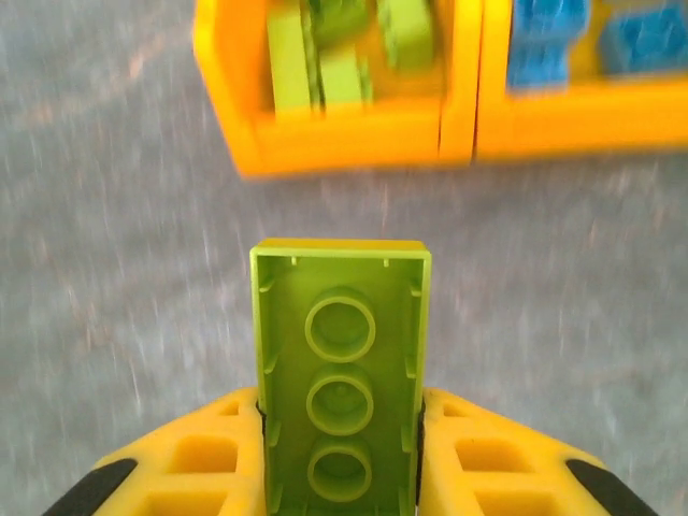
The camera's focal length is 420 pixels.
[request] Does the spot at pixel (607,347) or the spot at pixel (313,469) sit farther from the camera?
Options: the spot at pixel (313,469) | the spot at pixel (607,347)
[reply] the spot at pixel (607,347)
[request] Based on this photo, what's the distance between the spot at pixel (171,252) and the spot at pixel (641,167)?
Options: 0.58m | 0.26m
[reply] 0.26m
[request] Which is at a greater distance from the camera, the spot at pixel (272,149) or the spot at pixel (298,189)?
Options: the spot at pixel (298,189) | the spot at pixel (272,149)
[reply] the spot at pixel (298,189)
[request] Looking at this photo, what's the depth of the spot at pixel (171,252)?
Options: 0.15m | 0.25m
[reply] 0.25m
[request] Tell me the distance between the spot at pixel (313,469) and the spot at pixel (401,453).
Options: 0.02m | 0.04m | 0.07m
[reply] 0.02m
[request] Let me know how far beyond the spot at pixel (401,453) the spot at pixel (641,167) sits along the viewing direction.
Options: 0.22m | 0.14m
[reply] 0.14m
